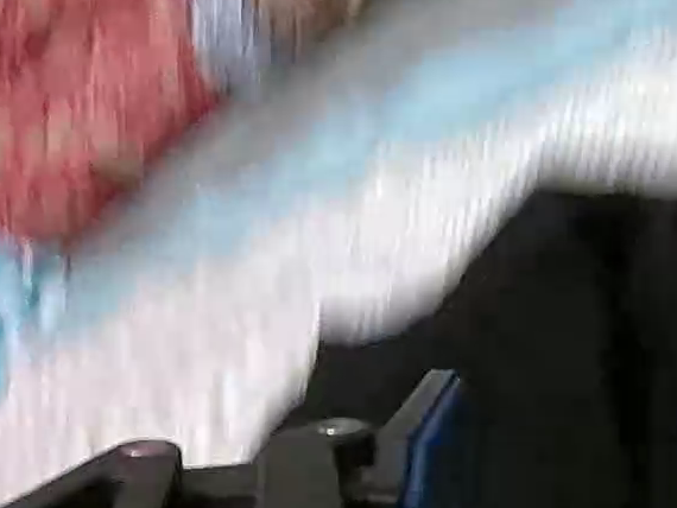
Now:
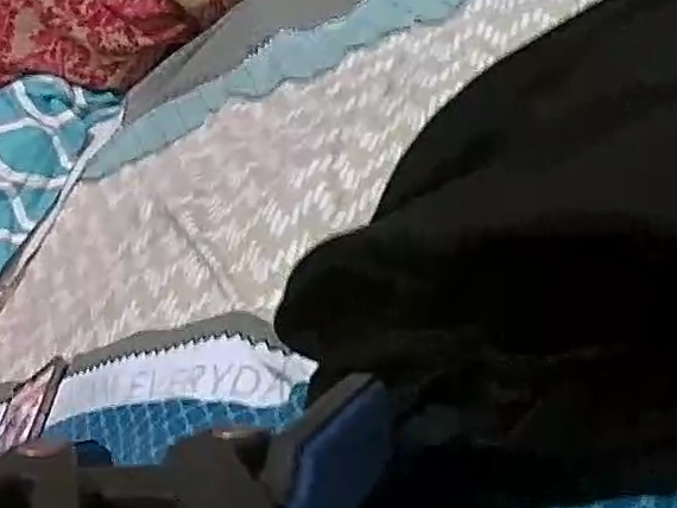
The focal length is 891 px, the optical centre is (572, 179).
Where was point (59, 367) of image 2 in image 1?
out of view
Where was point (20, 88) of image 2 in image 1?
out of view
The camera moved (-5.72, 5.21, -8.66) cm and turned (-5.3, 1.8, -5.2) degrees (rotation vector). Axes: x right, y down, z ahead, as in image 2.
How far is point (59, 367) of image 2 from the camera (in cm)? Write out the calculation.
Match in image 1: out of view, so can't triangulate
Depth by eye ≈ 52.1 cm
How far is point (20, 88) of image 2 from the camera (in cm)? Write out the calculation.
Match in image 1: out of view, so can't triangulate
Depth by eye ≈ 88.6 cm
